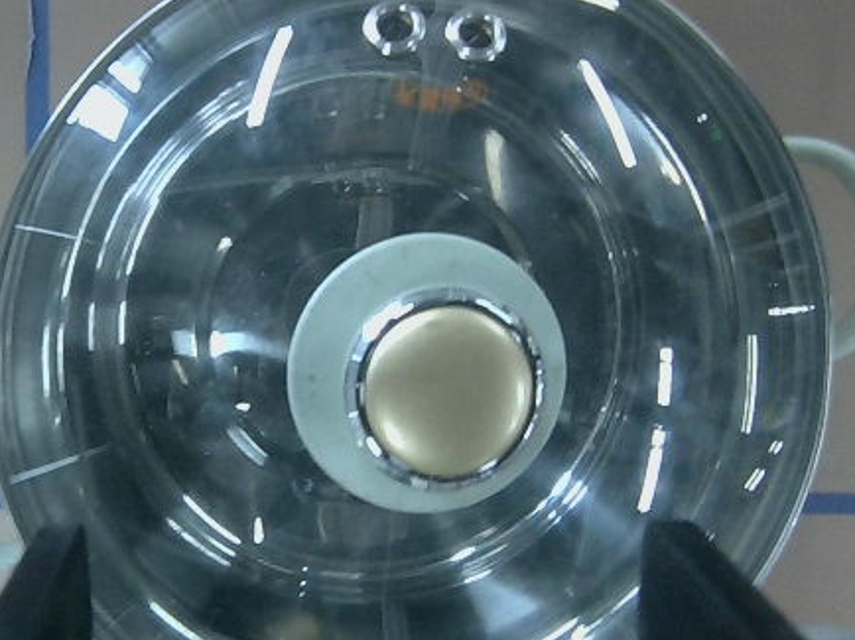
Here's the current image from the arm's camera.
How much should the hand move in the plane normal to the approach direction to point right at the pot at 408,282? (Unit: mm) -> Right 13 mm, up 37 mm.
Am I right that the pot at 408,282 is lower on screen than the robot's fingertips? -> No.
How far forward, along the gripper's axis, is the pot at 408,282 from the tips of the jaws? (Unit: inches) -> 2.5 in.
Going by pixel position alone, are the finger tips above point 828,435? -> No.
